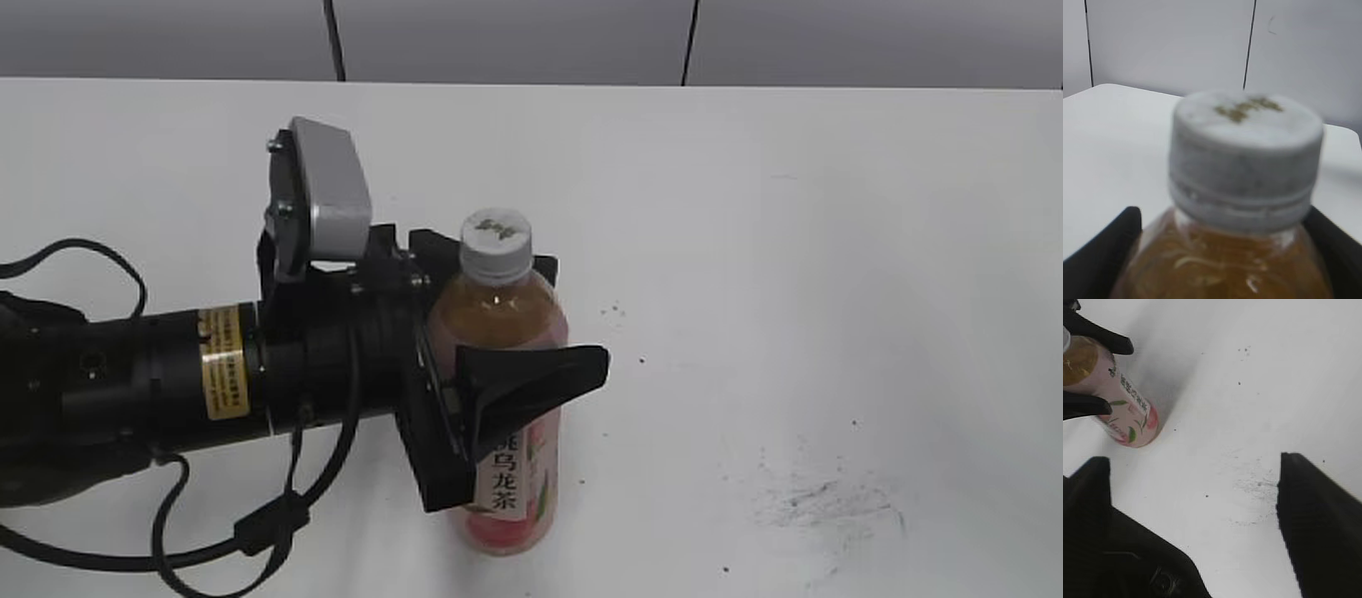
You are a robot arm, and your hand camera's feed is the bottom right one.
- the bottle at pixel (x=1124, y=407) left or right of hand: Left.
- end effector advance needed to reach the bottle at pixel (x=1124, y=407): 24.2 cm.
